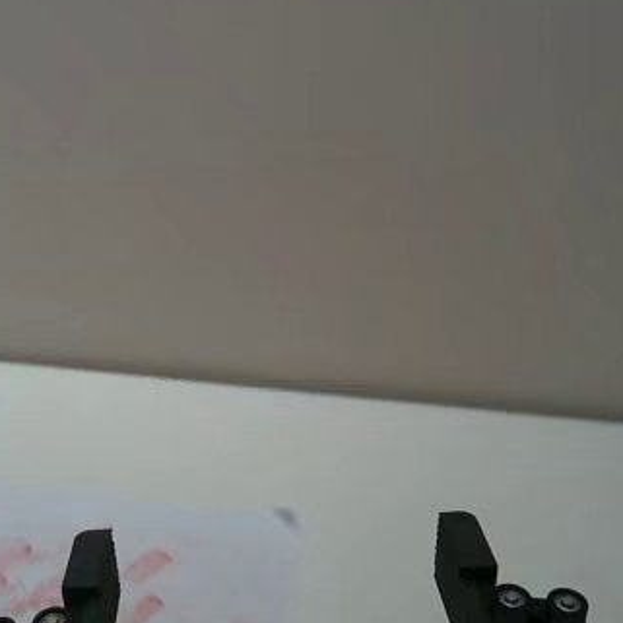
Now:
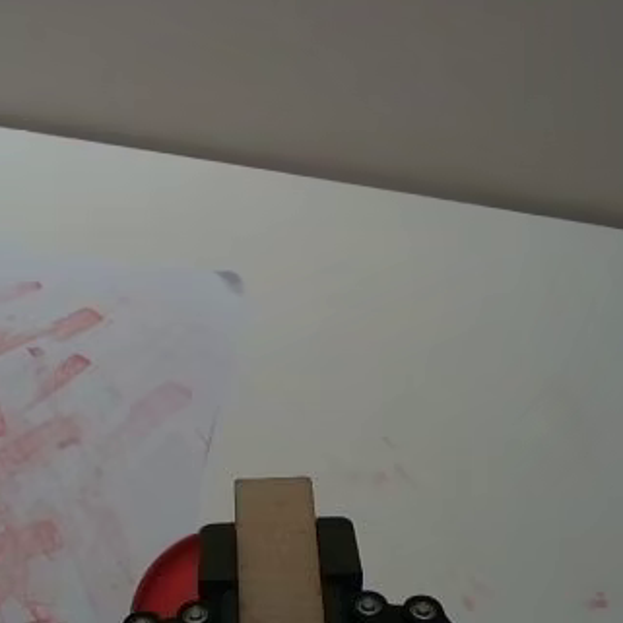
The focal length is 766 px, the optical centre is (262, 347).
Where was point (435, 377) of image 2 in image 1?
hidden
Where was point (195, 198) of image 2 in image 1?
[244, 439]
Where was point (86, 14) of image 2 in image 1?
[144, 284]
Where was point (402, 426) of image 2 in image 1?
out of view
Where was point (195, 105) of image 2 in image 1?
[238, 354]
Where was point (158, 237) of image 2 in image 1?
[215, 478]
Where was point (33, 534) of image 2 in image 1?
out of view
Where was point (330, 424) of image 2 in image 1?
out of view
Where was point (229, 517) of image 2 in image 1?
out of view
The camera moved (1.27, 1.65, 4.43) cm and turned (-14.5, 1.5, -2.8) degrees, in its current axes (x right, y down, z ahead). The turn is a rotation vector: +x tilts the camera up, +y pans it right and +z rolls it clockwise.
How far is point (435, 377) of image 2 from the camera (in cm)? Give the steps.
In image 1: hidden, so can't triangulate
Depth by eye ≈ 31.0 cm
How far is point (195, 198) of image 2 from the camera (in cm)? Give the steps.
In image 1: (244, 439)
Lens distortion: small
Corrected for the turn = (244, 439) rotated by (14.5, -1.5, 2.8) degrees = (224, 243)
Shift in y = 243 - 198 = 45 px
Pixels from centre = 243 - 347 = -104 px
Depth = (focal length × move down - pixels from centre × move ahead) / shift = (766 × 1.65 - (-104) × 4.43) / 45 = (1263.9 - (-460.72)) / 45 = 1724.62 / 45 = 38.3 cm
